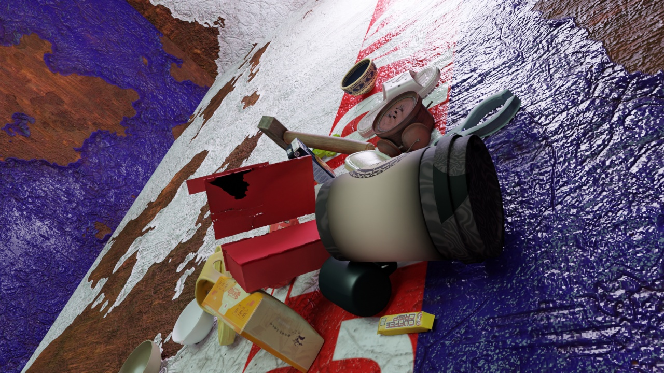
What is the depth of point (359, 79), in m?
1.280
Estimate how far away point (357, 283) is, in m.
0.712
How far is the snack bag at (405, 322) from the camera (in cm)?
67.0
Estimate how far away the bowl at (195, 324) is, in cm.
110.4
